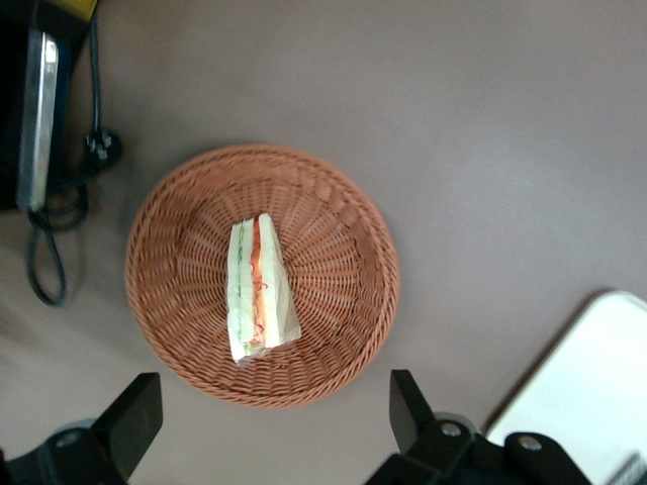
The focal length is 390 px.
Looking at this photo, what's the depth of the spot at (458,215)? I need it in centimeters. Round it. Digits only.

45

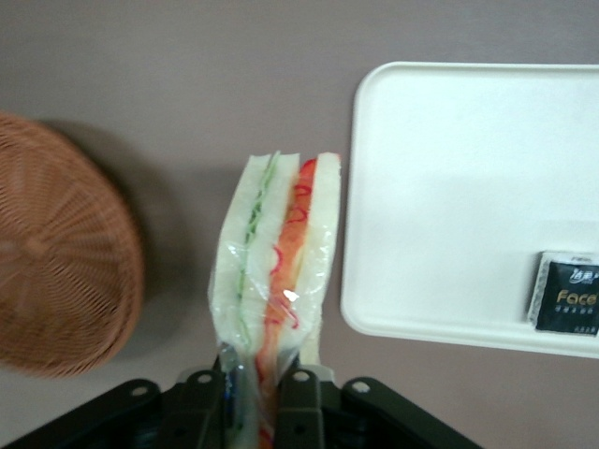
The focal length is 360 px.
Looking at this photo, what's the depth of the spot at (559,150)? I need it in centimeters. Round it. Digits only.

32

